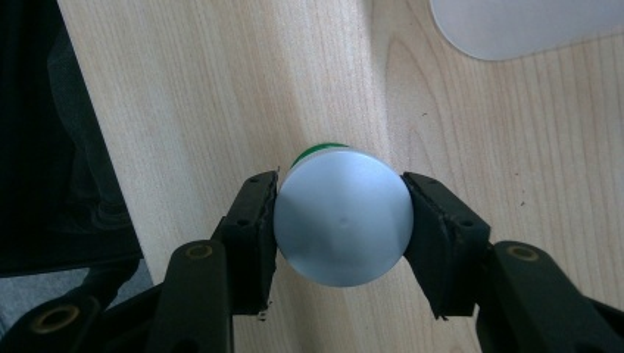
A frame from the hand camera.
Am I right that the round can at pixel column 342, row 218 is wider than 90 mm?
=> no
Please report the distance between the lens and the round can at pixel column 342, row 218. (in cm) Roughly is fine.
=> 9
